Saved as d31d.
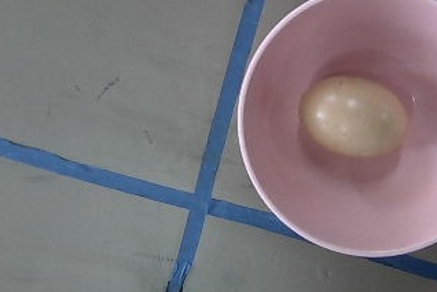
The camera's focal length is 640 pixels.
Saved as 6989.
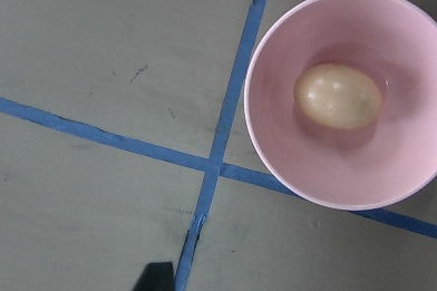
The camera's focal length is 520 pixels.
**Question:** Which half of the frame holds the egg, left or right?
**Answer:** Right.

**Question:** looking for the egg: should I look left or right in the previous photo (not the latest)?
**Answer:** Right.

